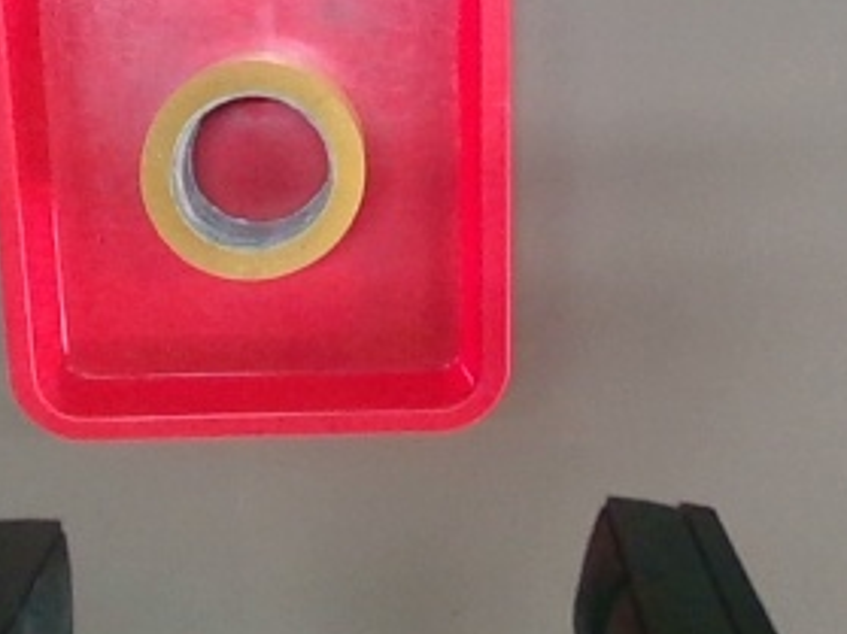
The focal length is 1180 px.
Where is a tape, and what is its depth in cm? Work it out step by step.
Location: (214, 241)
Endpoints: (141, 169), (365, 169)
Span in the image = 365 − 141 = 224 px
Real span ≈ 11.1 cm
Depth = focal length × real span ÷ span in the image = 1180 × 11.1 ÷ 224 = 58.5 cm
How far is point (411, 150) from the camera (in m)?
0.631
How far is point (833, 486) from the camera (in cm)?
67.6
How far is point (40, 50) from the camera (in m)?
0.614
